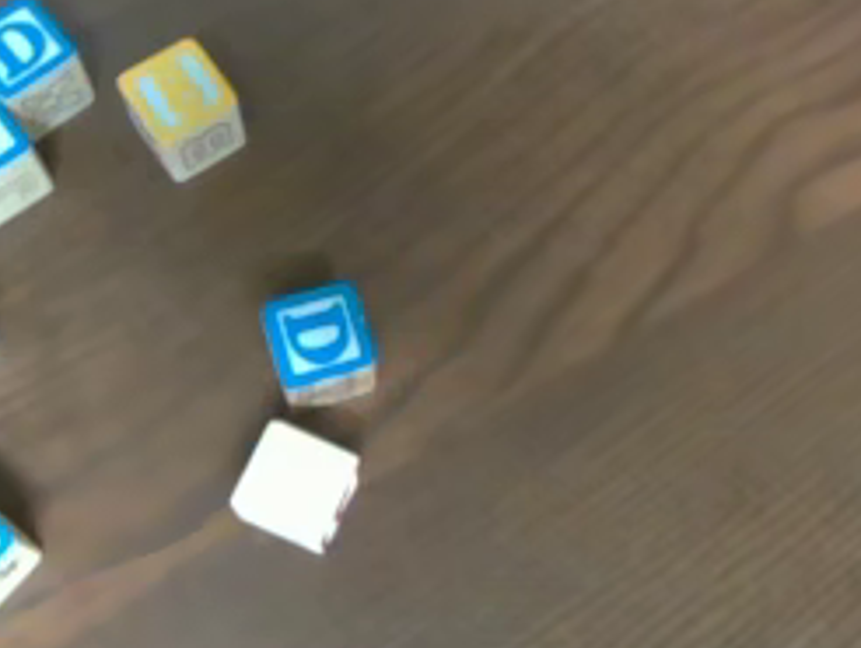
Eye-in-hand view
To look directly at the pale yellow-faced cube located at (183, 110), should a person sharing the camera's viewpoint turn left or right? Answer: left
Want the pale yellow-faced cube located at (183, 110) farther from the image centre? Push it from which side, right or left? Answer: right
